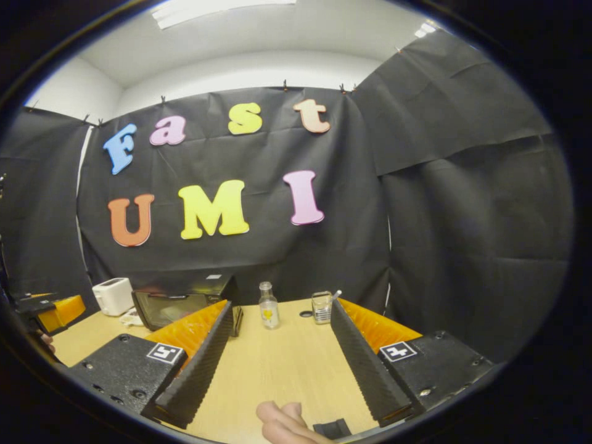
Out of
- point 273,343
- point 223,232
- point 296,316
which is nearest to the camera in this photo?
point 273,343

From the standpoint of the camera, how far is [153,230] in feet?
2.841

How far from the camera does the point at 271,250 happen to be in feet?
3.299

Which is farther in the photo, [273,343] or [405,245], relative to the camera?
[405,245]

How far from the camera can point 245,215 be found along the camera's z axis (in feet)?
3.313

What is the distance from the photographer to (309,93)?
1.123m

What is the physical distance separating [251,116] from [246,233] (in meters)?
0.824

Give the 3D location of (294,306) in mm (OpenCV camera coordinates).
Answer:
(0, 466, 884)

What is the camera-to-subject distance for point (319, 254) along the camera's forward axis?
3.480 ft

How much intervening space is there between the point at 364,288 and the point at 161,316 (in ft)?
3.393

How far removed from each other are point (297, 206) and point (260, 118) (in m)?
0.677

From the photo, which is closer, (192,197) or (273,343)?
(273,343)

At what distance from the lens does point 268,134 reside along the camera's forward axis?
3.531 feet

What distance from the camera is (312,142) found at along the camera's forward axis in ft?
3.615

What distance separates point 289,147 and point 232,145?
329mm

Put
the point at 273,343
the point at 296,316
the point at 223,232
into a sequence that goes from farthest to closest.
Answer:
the point at 223,232 → the point at 296,316 → the point at 273,343

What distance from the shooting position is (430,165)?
709 millimetres

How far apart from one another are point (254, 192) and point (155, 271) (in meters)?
0.760

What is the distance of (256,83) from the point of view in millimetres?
1103

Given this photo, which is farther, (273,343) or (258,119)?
(258,119)

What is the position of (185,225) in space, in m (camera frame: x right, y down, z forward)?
(-0.584, 0.018, 0.926)

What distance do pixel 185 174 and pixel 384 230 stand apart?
3.889 ft

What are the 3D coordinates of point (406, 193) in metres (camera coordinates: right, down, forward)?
(0.569, -0.167, 0.887)
